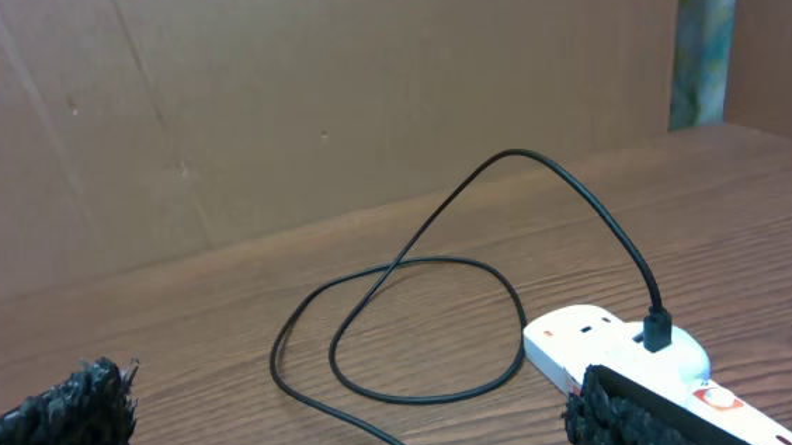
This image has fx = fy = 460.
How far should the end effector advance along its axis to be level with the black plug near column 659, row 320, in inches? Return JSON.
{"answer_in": 4.9}

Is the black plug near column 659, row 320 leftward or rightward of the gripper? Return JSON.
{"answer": "right"}

